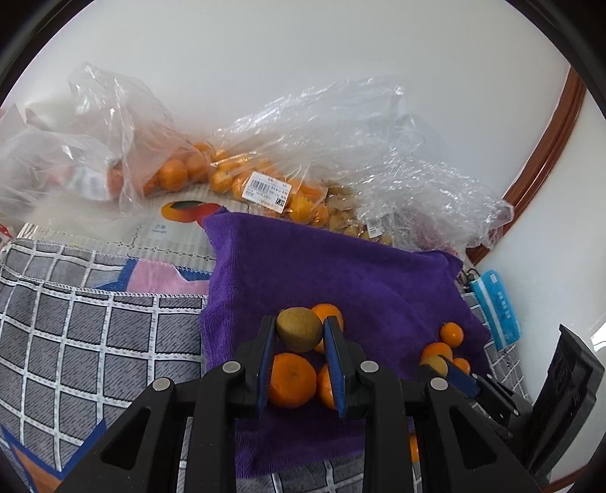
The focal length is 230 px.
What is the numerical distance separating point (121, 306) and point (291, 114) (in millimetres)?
268

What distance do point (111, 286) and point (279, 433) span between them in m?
0.175

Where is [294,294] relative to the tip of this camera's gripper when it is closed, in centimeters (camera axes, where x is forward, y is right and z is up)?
(9.0, -0.4, 0.6)

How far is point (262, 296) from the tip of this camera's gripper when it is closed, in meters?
0.070

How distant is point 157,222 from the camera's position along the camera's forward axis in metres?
0.212

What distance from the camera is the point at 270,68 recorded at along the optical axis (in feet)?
0.775

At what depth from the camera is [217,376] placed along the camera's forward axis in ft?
0.232

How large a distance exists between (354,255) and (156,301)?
0.214m

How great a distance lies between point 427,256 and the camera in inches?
12.57

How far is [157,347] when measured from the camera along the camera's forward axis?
0.462ft

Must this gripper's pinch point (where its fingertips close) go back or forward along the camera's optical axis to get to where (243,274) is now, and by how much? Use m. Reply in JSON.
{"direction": "forward", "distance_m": 0.050}

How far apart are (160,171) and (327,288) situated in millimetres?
239

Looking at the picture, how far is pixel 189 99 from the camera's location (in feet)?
0.808

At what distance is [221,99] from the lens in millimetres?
258

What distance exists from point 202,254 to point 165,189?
11.1cm

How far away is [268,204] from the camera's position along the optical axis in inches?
10.93

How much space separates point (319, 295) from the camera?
232mm

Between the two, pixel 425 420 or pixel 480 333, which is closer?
pixel 425 420

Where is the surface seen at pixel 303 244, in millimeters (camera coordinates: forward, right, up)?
(241, 5, 20)

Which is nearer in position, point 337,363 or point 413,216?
point 337,363

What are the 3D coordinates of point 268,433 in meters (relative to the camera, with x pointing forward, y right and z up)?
(0.110, -0.018, -0.100)

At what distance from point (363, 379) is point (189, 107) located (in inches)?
14.60

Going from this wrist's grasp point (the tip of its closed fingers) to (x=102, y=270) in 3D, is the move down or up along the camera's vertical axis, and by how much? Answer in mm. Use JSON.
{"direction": "up", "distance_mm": 29}

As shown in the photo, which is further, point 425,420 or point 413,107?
point 413,107

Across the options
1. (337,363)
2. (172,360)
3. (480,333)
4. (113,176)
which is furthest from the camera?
(480,333)

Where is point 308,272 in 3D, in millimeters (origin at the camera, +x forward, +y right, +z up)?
(242, 9, -9)

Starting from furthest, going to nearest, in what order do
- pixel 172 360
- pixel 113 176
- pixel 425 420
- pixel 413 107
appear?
pixel 413 107
pixel 113 176
pixel 172 360
pixel 425 420
